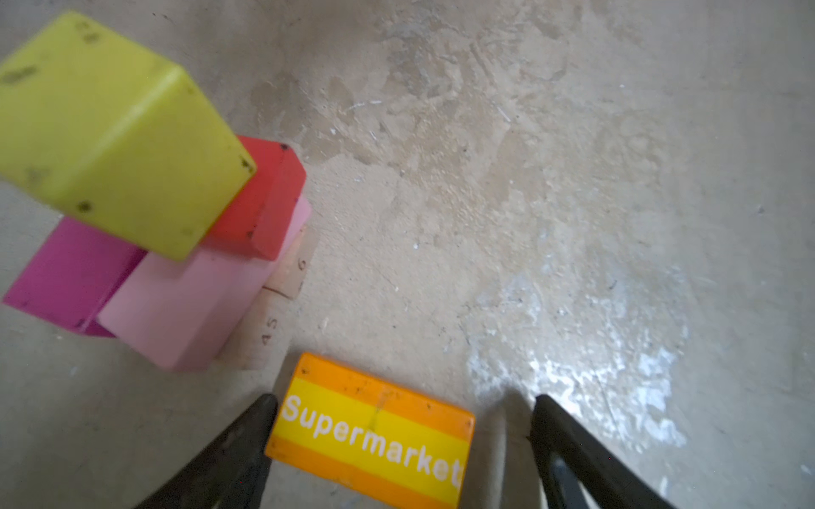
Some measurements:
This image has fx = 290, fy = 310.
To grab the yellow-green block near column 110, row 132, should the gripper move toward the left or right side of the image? left
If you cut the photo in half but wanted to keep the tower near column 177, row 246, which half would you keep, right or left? left
